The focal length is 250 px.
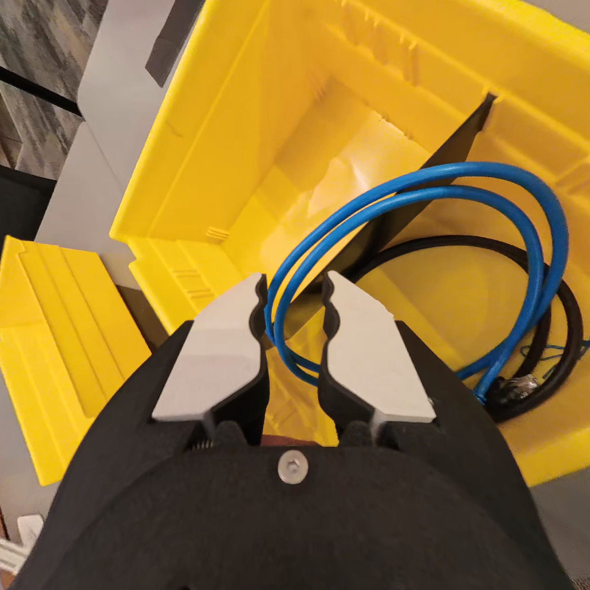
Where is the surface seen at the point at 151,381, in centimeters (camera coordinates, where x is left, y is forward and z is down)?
(4.1, 7.0, 2.5)

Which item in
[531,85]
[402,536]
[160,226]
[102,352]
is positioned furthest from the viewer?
[102,352]

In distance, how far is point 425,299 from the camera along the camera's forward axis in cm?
18.5

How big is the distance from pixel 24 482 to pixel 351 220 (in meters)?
1.133

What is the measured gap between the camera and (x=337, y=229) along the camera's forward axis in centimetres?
11.8

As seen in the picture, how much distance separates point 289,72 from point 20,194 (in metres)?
0.857

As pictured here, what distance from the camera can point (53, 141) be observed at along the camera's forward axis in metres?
1.913

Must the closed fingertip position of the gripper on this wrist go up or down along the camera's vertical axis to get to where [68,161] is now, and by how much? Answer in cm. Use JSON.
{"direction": "up", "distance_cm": 23.2}

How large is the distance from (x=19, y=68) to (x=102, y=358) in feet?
11.184

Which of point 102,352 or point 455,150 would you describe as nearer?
point 455,150

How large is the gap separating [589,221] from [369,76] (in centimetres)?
14.8

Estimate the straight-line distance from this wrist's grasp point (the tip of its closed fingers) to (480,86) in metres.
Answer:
0.116

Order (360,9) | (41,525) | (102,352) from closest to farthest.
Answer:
(360,9) → (102,352) → (41,525)

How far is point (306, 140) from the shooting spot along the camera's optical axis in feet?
0.720

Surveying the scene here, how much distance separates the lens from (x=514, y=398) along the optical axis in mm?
147

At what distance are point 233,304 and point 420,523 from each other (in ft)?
0.273

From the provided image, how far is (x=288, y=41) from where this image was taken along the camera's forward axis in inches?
6.54

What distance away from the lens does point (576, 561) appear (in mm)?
156

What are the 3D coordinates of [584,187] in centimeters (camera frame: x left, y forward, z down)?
(-11.9, 10.2, -4.4)

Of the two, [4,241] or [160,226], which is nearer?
[160,226]

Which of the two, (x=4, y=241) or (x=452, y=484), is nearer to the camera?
(x=452, y=484)

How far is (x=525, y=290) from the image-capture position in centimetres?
15.8

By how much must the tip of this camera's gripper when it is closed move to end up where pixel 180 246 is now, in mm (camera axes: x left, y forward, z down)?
(108, 91, -35)

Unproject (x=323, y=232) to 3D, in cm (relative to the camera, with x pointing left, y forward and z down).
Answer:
(-1.4, 12.4, -3.1)

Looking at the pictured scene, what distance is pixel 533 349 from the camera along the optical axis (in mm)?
151

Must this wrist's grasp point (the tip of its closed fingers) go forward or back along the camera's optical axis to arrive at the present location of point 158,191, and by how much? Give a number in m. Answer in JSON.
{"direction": "forward", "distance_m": 0.047}

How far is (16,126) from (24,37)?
2.250ft
